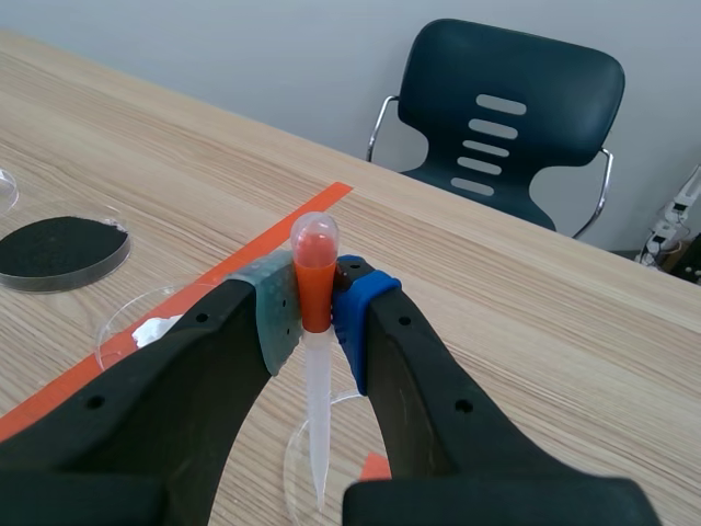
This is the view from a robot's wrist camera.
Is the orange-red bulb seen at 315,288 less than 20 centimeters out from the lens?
yep
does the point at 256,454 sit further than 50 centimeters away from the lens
nope
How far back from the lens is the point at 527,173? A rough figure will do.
101 centimeters
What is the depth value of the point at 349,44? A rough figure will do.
99 centimeters
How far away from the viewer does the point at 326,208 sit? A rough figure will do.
39 centimeters
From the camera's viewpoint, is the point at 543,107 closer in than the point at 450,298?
nope
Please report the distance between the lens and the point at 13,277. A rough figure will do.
26 centimeters
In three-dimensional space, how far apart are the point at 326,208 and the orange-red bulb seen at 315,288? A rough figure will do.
29 centimeters
